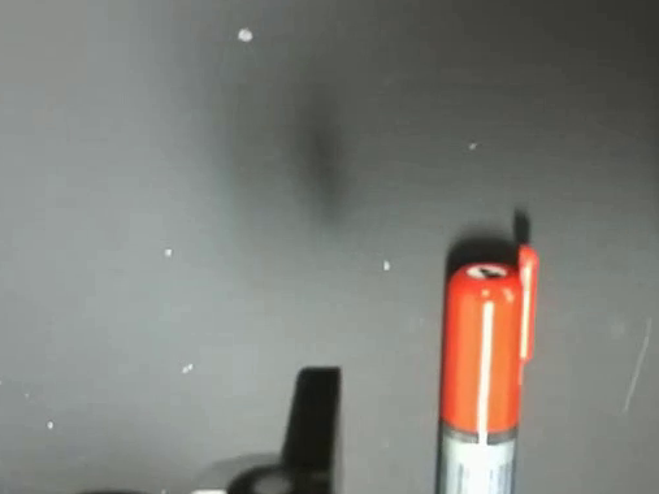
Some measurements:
Operator: From the camera's point of view, which is nearer: pixel x=316, y=378 or pixel x=494, y=157?
Options: pixel x=494, y=157 | pixel x=316, y=378
Robot: pixel x=316, y=378
Operator: Pixel x=86, y=176 — depth?
Options: 13.0 cm | 21.8 cm
Robot: 21.8 cm
Operator: Camera-to-marker at x=481, y=355 range?
Options: 21.7 cm | 12.4 cm
Robot: 21.7 cm
Operator: Depth to pixel x=152, y=291, please.
Options: 40.7 cm | 22.6 cm
Robot: 22.6 cm
